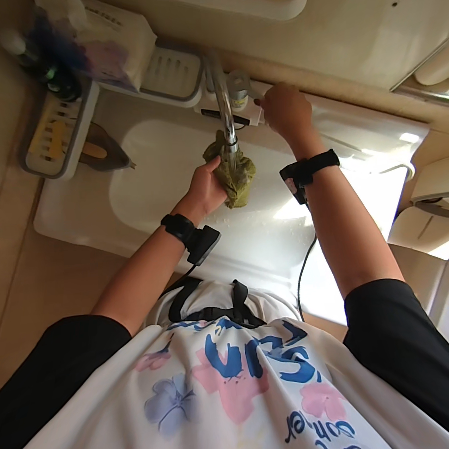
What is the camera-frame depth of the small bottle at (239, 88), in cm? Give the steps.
Edge pixels: (236, 70), (241, 111)
Actual size across the line of sight: about 8.1 cm
Apparent size = sqrt((241 - 236)^2 + (111 - 70)^2) = 41 px
Focal length: about 230 px
Depth = focal length * actual size / apparent size = 230 * 8.1 / 41 = 45.4 cm
